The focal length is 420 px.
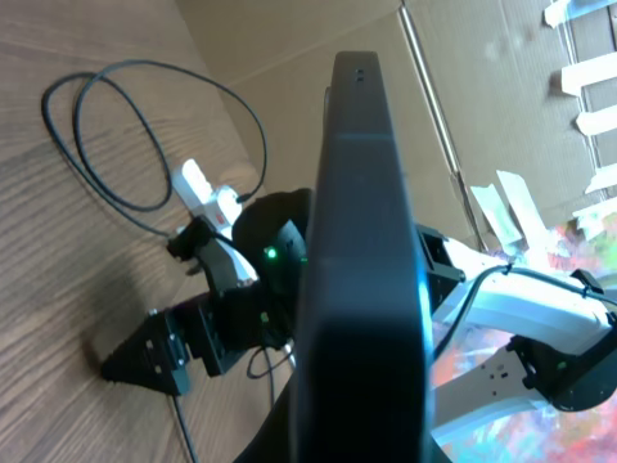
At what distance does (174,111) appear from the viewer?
68.9cm

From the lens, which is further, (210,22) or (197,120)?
(210,22)

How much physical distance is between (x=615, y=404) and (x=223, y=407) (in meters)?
1.181

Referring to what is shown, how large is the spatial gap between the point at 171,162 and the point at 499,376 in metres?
0.514

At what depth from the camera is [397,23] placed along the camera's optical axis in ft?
2.881

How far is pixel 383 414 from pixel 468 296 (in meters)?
0.323

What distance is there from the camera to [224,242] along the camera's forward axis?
0.388m

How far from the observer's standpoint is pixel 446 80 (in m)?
0.900

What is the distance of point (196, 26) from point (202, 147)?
1.144 feet

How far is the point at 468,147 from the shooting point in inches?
37.02

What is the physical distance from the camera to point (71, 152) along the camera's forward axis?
426 millimetres

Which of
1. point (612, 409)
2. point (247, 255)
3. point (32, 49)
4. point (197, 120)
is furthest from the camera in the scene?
point (612, 409)

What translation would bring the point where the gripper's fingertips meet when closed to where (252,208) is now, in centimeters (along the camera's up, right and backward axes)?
(5.1, -4.6, -22.5)

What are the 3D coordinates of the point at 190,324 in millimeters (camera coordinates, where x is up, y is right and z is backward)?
(-75, -94, -341)

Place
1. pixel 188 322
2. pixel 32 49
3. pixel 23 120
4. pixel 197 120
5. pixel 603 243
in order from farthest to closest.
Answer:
pixel 603 243 > pixel 197 120 > pixel 32 49 > pixel 23 120 > pixel 188 322

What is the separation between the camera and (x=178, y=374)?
0.331m

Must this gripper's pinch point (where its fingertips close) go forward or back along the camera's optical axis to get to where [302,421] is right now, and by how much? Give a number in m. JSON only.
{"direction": "back", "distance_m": 0.047}

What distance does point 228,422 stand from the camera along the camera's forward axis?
1.652ft

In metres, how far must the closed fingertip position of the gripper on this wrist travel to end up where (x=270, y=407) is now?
0.571

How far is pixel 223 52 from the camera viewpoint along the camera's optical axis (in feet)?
3.058

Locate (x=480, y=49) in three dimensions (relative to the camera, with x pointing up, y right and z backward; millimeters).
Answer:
(390, 368, -873)

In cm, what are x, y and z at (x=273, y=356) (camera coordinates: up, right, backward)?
(-20.6, -5.7, -68.9)

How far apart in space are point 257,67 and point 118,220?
1.980ft

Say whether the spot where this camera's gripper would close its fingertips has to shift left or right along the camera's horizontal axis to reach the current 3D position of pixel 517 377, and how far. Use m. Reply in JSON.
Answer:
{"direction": "right", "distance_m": 0.224}

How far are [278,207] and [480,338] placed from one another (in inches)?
38.52

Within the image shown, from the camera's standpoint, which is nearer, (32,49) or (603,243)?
(32,49)

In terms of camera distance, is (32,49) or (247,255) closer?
(247,255)
